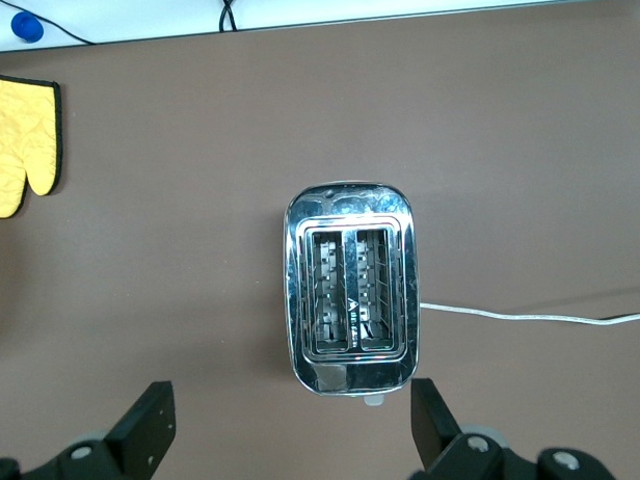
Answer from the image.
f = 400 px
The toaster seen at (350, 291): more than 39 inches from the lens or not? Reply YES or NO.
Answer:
NO
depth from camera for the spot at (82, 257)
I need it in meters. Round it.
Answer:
approximately 0.64 meters
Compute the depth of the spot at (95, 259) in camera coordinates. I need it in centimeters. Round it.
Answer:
approximately 64 centimeters
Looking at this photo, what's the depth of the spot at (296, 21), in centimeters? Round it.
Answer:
approximately 64 centimeters
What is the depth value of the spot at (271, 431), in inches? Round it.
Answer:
approximately 25 inches
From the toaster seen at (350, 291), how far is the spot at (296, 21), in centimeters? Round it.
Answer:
approximately 45 centimeters
